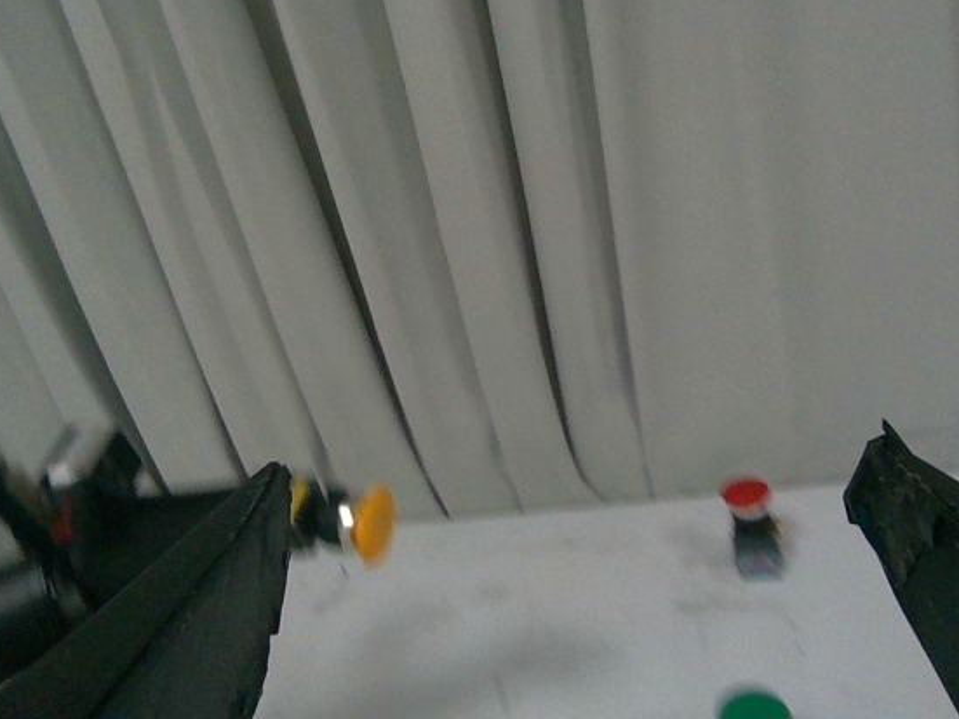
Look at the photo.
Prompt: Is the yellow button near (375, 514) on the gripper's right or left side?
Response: left

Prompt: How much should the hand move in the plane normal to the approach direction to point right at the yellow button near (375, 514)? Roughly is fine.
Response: It's 61 mm left and 167 mm down.

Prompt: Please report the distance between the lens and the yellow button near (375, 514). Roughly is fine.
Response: Depth: 313 mm.

